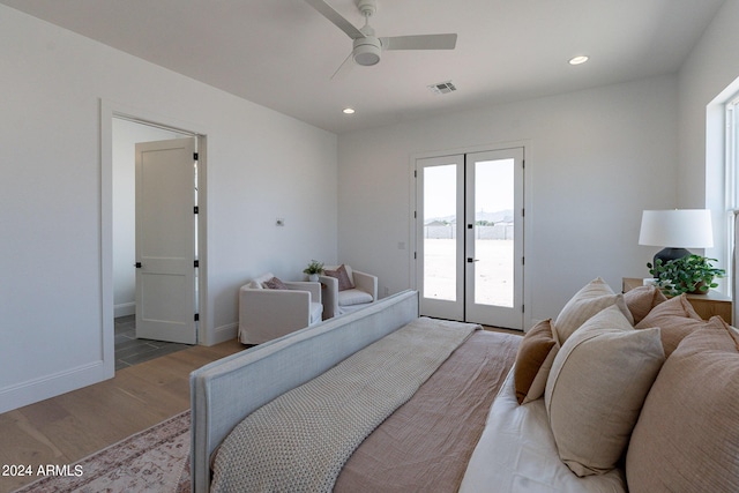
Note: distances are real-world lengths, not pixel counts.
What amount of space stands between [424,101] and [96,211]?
3.52m

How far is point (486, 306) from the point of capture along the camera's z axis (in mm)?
4418

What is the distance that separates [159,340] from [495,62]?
4.59 metres

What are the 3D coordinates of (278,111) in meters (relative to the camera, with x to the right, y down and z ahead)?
(-1.19, -1.77, 4.50)

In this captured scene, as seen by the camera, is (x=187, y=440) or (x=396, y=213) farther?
(x=396, y=213)

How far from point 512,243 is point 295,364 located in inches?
137

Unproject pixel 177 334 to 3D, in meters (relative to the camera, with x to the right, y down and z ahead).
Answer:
(-2.17, 0.99, 3.87)

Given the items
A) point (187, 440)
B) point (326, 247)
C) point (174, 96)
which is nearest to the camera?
point (187, 440)

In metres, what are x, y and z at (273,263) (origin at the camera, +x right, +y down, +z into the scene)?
(-1.27, 0.23, 4.51)

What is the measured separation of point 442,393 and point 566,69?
3364mm

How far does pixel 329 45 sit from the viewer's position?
9.41ft

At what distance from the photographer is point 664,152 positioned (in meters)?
3.51

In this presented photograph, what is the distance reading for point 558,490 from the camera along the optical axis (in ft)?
2.95

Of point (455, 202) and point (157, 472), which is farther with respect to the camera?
point (455, 202)

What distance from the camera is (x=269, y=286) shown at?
3.87m

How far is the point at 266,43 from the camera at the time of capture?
2836mm

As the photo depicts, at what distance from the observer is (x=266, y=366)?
1375mm

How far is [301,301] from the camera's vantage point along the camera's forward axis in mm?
3457

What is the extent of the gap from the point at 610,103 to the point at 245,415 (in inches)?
175

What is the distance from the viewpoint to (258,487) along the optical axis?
104 cm

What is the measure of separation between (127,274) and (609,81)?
6.69 meters

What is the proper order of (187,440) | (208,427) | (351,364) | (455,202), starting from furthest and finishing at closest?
(455,202)
(187,440)
(351,364)
(208,427)

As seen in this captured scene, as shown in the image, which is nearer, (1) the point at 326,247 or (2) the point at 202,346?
(2) the point at 202,346
